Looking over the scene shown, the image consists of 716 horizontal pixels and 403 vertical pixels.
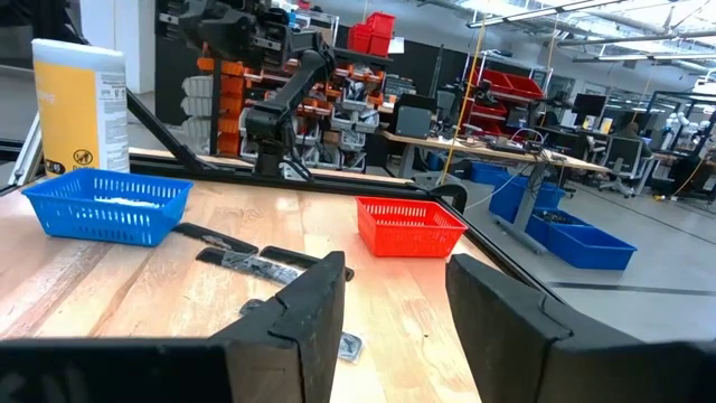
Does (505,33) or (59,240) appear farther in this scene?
(505,33)

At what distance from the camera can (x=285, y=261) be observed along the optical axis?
476mm

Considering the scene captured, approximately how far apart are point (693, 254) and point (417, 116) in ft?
11.494

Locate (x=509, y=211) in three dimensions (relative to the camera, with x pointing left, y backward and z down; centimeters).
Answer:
(-146.0, -353.7, 6.2)

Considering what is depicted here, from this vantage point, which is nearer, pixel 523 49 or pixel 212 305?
pixel 212 305

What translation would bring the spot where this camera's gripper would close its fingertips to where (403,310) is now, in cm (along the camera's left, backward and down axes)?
(-4.0, -31.0, 10.4)

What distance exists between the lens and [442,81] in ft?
15.108

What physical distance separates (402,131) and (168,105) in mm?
2377

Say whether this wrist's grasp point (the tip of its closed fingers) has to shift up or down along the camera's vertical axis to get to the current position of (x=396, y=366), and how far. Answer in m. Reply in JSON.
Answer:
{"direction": "down", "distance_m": 0.130}

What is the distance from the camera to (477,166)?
177.68 inches

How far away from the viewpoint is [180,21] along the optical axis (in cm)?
42.7

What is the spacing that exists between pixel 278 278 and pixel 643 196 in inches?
275.11

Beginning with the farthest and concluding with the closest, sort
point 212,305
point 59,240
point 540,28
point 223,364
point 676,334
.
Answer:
point 540,28 > point 676,334 > point 59,240 > point 212,305 > point 223,364

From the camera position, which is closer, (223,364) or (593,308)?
(223,364)

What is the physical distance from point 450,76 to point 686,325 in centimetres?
343.4

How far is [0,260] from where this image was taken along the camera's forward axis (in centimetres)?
36.0

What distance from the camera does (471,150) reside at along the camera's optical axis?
2.570 m

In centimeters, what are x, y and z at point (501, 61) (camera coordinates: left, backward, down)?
(-189.1, -482.0, -191.4)

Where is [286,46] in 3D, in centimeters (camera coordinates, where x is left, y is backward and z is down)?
(9.8, -48.8, -21.3)

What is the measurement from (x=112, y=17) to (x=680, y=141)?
23.139 ft

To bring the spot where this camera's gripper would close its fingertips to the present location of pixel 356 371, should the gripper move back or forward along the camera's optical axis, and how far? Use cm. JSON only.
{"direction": "forward", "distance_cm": 20.9}

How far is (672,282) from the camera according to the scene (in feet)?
9.734

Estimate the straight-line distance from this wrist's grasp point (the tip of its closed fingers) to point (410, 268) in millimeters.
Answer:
425

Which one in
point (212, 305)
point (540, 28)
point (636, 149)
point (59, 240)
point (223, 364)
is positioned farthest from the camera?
point (540, 28)

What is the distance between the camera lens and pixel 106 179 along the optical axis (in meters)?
0.509

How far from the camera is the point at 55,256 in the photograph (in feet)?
1.288

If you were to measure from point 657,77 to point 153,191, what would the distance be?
622.4 centimetres
